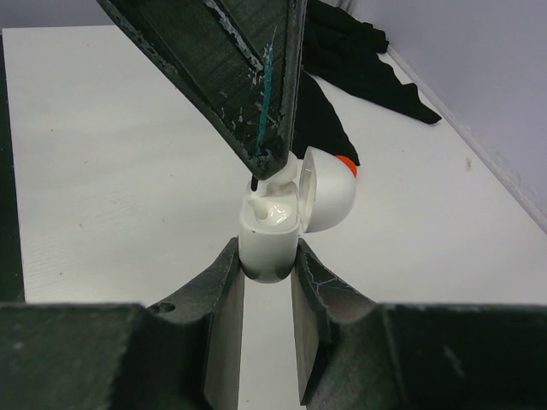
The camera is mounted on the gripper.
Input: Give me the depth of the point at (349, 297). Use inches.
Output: approximately 3.2 inches
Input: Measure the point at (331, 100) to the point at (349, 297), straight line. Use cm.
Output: approximately 56.3 centimetres
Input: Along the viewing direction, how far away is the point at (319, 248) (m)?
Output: approximately 0.428 metres
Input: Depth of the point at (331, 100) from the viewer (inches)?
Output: approximately 23.5 inches
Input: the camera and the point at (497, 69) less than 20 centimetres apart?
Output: no
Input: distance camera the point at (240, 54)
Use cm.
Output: approximately 9.9 centimetres
